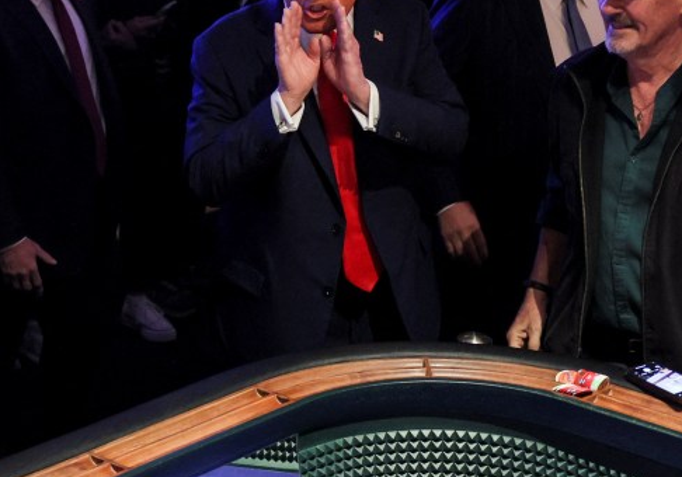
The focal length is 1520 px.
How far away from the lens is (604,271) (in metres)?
2.92

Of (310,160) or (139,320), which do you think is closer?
(310,160)

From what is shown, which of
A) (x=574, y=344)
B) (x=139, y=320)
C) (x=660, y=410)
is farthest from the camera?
(x=139, y=320)

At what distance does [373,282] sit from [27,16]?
134 cm

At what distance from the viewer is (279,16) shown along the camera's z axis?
3.27 metres

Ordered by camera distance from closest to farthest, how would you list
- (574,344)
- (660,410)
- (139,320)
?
(660,410)
(574,344)
(139,320)

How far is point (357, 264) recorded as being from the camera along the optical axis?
10.7ft

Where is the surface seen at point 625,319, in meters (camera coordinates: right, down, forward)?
(0.55, 0.16, 2.92)

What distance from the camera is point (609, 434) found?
2.48 meters

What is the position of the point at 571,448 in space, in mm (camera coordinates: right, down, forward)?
(391, 356, 2552)

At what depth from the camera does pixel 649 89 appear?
2916 millimetres

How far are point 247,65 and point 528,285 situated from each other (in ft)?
2.48

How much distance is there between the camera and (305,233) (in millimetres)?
3199

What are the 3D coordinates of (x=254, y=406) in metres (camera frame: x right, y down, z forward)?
(-0.15, 0.28, 2.58)

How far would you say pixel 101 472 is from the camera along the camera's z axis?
2372mm

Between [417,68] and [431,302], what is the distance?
1.73 ft

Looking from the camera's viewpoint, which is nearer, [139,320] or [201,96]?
[201,96]

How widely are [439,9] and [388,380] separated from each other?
5.67 feet

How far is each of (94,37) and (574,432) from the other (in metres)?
2.21

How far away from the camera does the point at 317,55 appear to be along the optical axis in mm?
3143

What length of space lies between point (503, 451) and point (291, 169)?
0.87m

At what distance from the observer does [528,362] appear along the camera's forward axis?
2678 millimetres

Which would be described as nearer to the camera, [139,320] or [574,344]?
[574,344]
